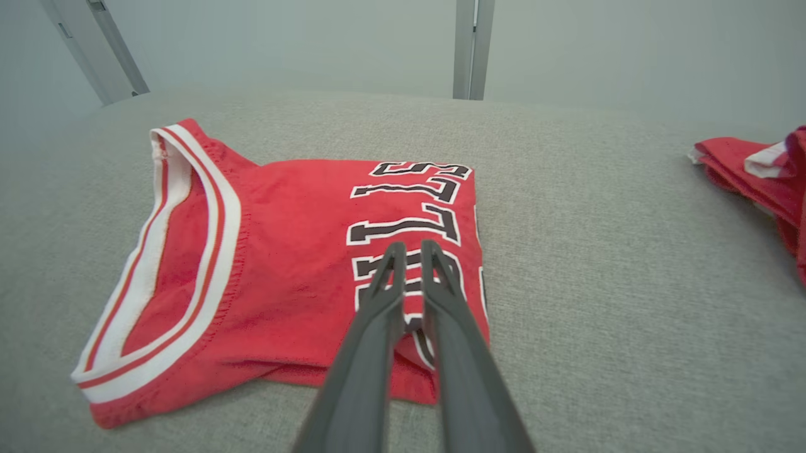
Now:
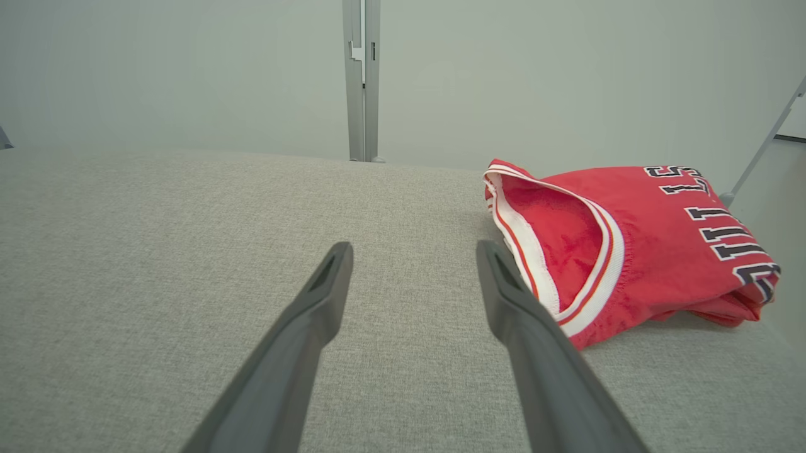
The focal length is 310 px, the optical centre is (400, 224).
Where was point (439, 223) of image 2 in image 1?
[590, 167]
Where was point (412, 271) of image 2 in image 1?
[563, 221]
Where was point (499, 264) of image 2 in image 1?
on the gripper
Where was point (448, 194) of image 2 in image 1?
[595, 135]
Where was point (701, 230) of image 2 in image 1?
moved
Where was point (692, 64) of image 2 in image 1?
out of view
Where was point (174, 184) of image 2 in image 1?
[293, 121]
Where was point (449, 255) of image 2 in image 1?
[609, 205]
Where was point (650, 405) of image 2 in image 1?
out of view
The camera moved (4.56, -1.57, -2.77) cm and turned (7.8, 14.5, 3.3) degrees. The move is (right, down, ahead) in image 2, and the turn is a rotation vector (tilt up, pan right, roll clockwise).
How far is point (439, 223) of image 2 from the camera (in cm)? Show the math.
Same point in image 1: (590, 167)
Lens distortion: small
Without the rotation = (590, 167) rotated by (-7.8, -14.5, -3.3) degrees = (491, 206)
Disparity in x = 491 − 439 = 52 px
Pixels from centre = 491 − 400 = 91 px
Depth = (focal length × move right − pixels from centre × move ahead) ÷ disparity = (310 × 4.56 − 91 × (-2.77)) ÷ 52 = (1413.6 − (-252.07)) ÷ 52 = 1665.67 ÷ 52 = 32.0 cm
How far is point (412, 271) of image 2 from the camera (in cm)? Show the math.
Same point in image 1: (563, 221)
Lens distortion: small
Without the rotation = (563, 221) rotated by (-7.8, -14.5, -3.3) degrees = (474, 255)
Disparity in x = 474 − 412 = 62 px
Pixels from centre = 474 − 400 = 74 px
Depth = (focal length × move right − pixels from centre × move ahead) ÷ disparity = (310 × 4.56 − 74 × (-2.77)) ÷ 62 = (1413.6 − (-204.98)) ÷ 62 = 1618.58 ÷ 62 = 26.1 cm
